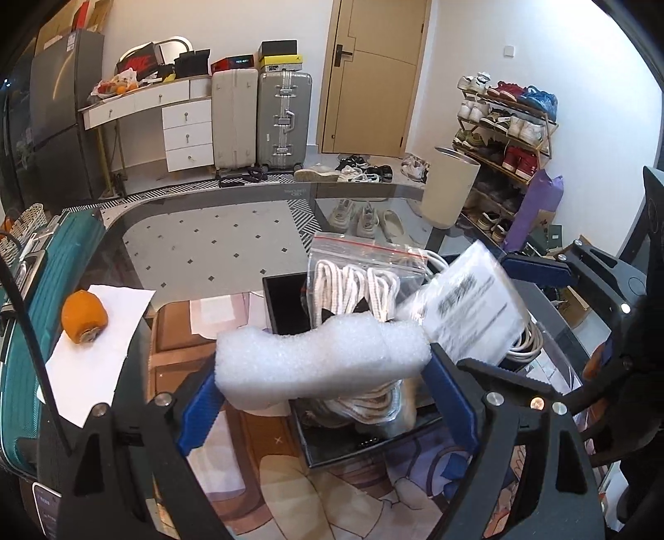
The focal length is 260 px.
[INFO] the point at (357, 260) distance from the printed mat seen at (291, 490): 161 mm
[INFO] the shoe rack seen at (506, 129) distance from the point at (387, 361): 1584 mm
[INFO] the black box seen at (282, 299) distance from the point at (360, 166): 1746 mm
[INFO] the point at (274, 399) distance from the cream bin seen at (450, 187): 393 mm
